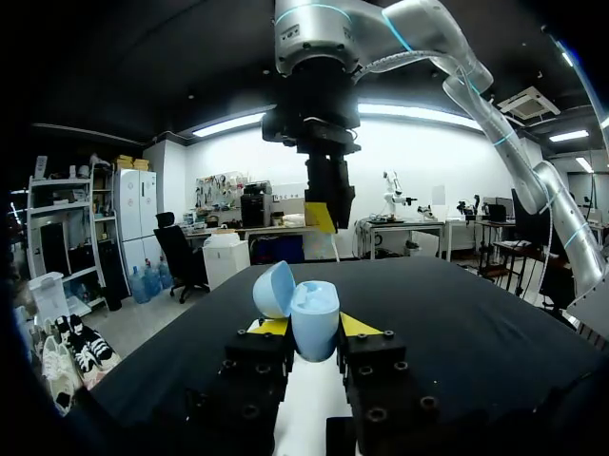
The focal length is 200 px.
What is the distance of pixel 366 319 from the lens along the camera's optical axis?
1.006 feet

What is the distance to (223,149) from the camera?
307.4cm

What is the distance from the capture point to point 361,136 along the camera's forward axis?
289.2 cm

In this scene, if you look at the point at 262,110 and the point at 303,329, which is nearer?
the point at 303,329

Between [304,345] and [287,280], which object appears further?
[287,280]

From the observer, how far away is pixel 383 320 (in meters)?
0.295

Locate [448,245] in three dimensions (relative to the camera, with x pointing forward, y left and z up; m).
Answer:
(2.499, -1.904, -0.092)

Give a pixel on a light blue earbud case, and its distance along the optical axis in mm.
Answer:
(314,320), 82 mm

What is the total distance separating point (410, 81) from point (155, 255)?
4901 mm

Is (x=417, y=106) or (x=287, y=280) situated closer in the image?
(x=287, y=280)

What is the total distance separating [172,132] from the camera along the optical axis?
2.549m

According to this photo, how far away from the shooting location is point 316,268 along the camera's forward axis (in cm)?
61.5

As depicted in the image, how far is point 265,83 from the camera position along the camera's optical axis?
94.31 inches

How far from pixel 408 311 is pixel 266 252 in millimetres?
2714

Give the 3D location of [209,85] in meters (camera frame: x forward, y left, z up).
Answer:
(2.211, 1.790, 2.532)

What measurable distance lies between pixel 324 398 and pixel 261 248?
2.843 metres

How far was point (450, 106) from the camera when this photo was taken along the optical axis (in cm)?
220.8

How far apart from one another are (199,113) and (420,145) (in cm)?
382.9
